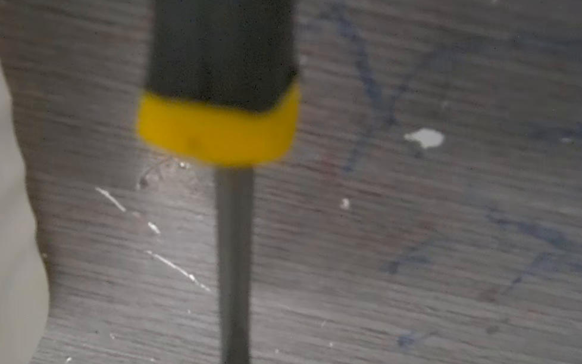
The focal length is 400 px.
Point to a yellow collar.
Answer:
(218, 132)

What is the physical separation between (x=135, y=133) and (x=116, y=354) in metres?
0.08

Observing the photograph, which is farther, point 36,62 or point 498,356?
point 498,356

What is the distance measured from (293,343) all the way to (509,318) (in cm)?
6.3

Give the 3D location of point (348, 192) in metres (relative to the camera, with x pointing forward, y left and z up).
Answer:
(0.102, -0.013, -0.003)

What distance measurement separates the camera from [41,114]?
9.2 cm

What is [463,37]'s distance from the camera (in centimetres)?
8.7

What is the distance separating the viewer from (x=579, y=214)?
105mm

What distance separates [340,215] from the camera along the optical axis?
0.10 meters

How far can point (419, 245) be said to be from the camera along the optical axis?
0.358 ft

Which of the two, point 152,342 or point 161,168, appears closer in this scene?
point 161,168

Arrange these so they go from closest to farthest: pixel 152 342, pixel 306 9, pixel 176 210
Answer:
1. pixel 306 9
2. pixel 176 210
3. pixel 152 342

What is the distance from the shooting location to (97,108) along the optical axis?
9.2 cm

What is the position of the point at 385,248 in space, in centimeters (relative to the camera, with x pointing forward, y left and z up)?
(11.0, -2.4, -1.7)

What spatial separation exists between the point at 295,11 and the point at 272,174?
0.112 feet

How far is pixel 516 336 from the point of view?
124mm

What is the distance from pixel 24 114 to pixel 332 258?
0.09m

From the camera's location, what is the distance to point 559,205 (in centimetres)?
10.4
